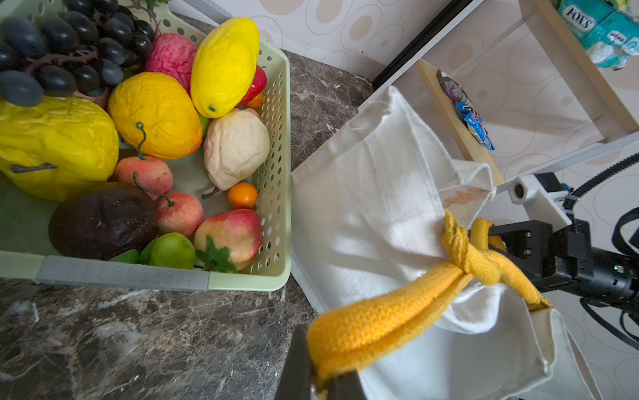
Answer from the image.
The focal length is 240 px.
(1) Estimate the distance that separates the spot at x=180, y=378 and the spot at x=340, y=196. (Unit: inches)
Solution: Just about 7.6 in.
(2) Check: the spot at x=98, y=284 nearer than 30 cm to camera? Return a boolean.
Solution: True
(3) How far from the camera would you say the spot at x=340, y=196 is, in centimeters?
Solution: Looks like 18.9 cm.
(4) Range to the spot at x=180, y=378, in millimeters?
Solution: 194 mm.
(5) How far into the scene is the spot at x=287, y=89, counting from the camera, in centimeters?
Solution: 30.2 cm.
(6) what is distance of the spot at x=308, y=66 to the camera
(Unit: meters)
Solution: The depth is 0.521 m.
